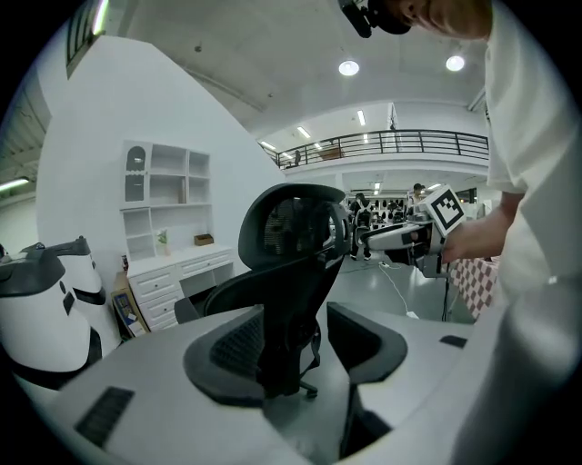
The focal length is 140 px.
estimated depth of the chair near (292,237): 11.2 in
estimated depth of point (180,281): 38.4 in
estimated depth of point (188,144): 48.3 in
